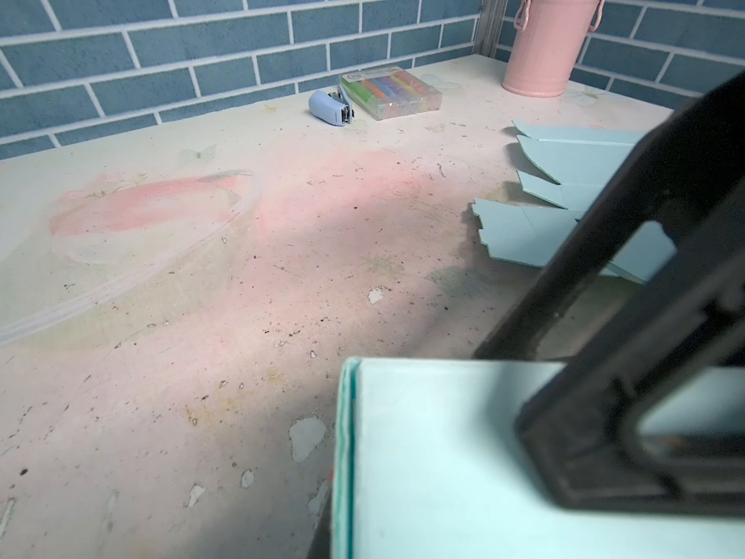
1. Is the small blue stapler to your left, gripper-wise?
yes
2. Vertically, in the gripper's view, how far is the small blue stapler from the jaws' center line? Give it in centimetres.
12.4 cm up
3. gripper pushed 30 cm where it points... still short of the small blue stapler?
yes
